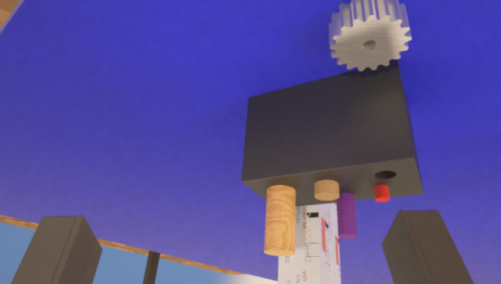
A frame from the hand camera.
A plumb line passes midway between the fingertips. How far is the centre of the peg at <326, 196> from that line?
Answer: 14cm
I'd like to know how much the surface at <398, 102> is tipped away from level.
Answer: 90°
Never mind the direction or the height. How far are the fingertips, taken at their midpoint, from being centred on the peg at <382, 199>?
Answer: 16cm
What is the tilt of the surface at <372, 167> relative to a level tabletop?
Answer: 1°
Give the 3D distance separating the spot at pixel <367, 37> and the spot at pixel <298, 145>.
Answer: 9cm
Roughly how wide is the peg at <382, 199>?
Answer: 1cm
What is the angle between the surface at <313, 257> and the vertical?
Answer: 0°
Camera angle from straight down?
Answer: 62°
